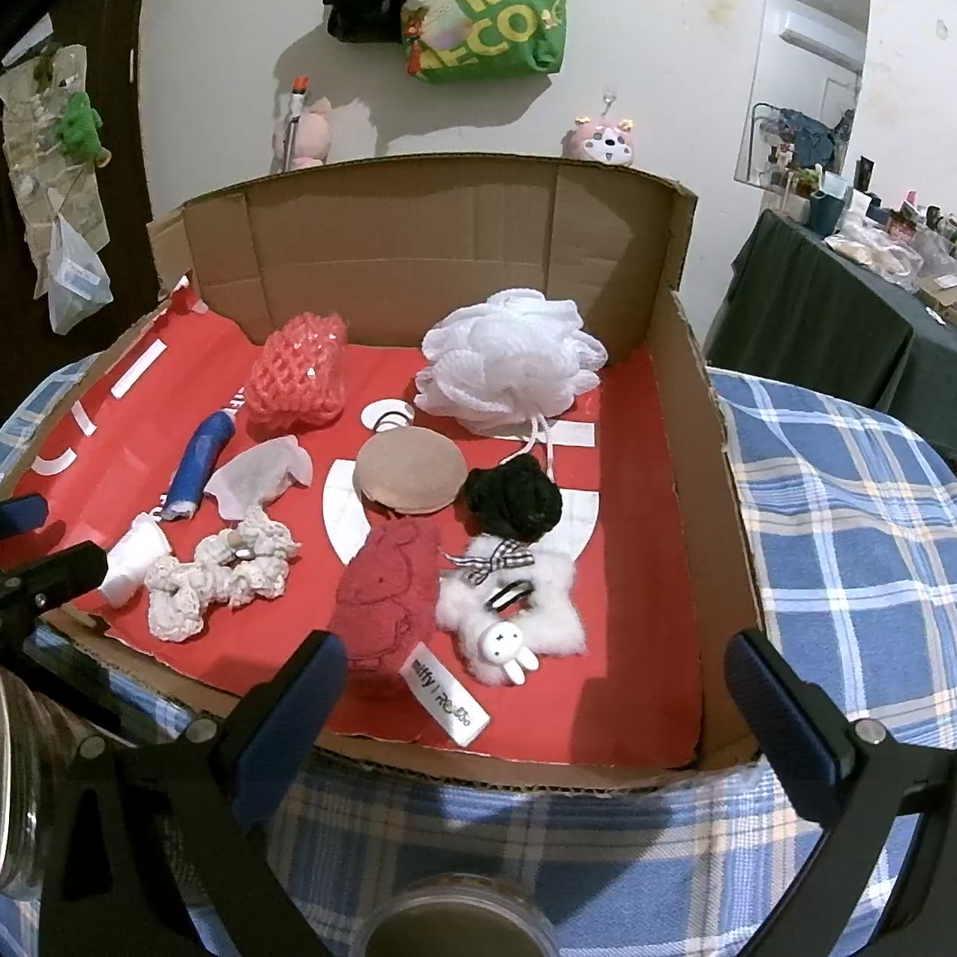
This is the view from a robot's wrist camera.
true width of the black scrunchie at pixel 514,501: 3.4cm
